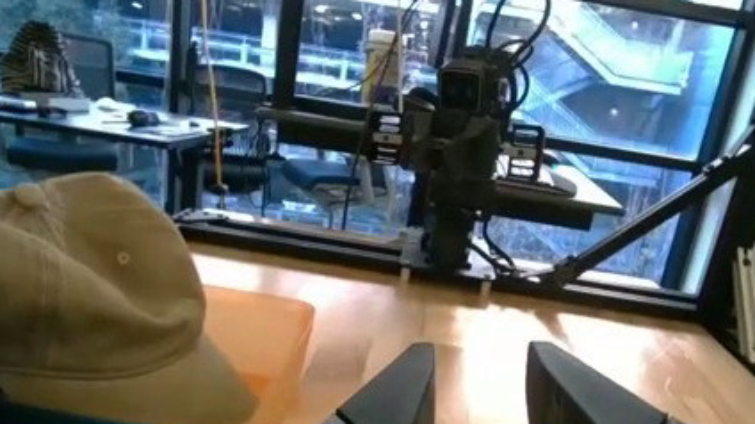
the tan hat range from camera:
11.4 inches
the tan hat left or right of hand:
left
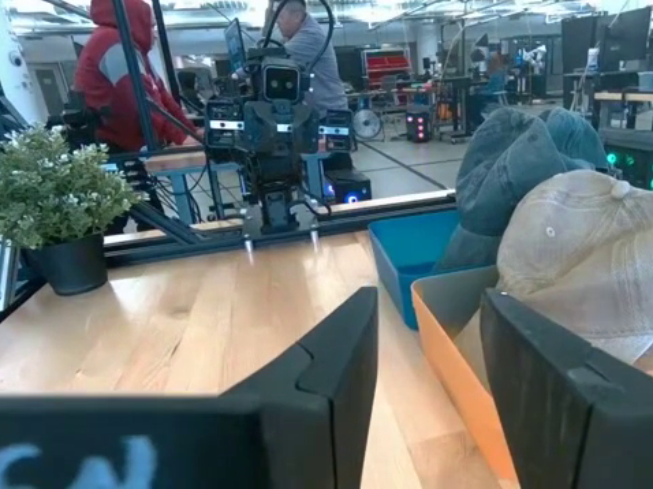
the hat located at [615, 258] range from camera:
11.4 inches
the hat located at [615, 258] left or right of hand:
right
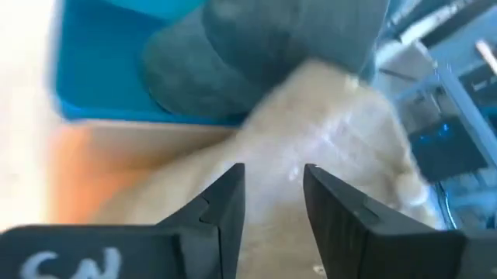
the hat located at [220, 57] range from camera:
7.9 inches
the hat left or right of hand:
left
